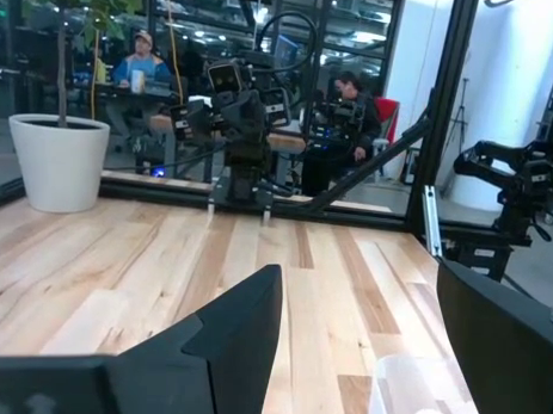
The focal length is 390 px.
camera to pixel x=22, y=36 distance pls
About 3.641 m
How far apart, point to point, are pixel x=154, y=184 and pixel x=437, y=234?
About 0.537 m
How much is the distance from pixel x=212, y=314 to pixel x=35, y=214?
About 0.686 m
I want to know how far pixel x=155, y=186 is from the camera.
About 0.775 m
